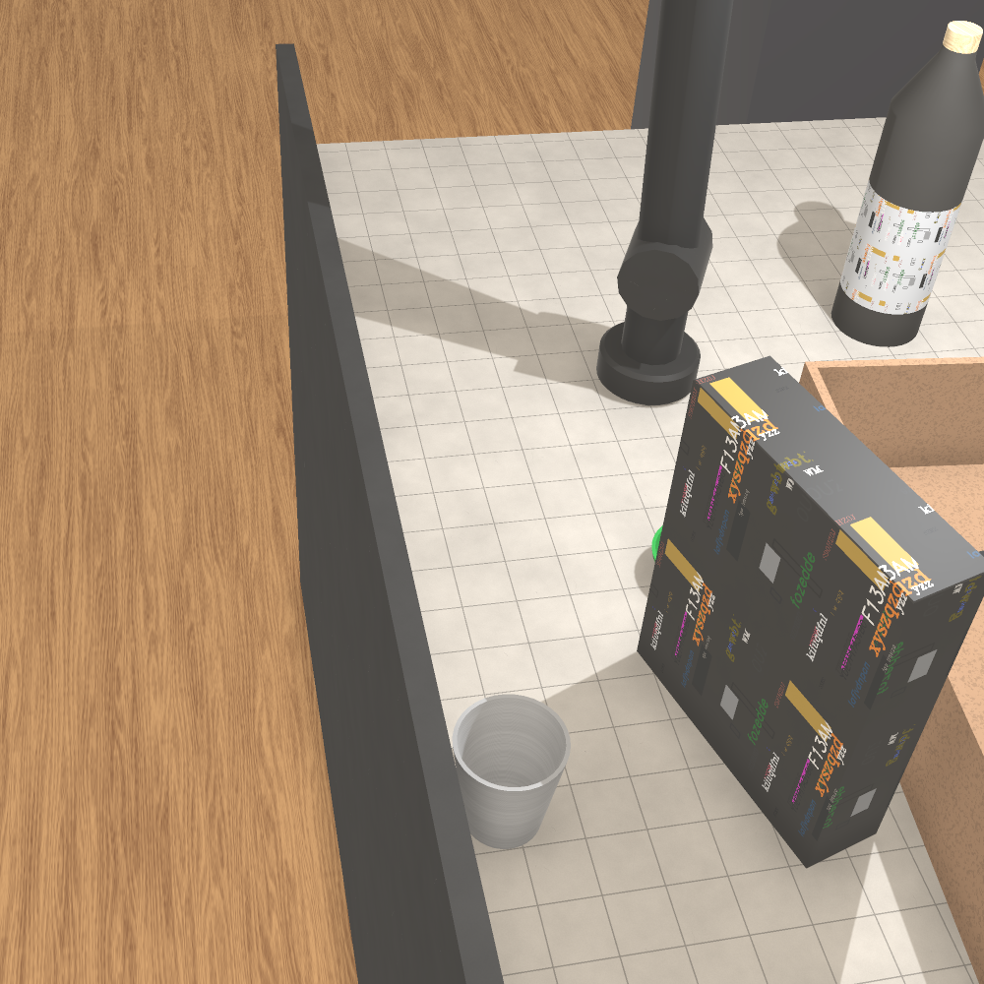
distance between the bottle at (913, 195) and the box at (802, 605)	22.3 inches.
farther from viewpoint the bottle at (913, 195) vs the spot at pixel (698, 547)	The bottle at (913, 195).
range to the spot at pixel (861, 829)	37.2 inches.
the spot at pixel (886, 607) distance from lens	30.7 inches.
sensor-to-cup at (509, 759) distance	37.8 inches.
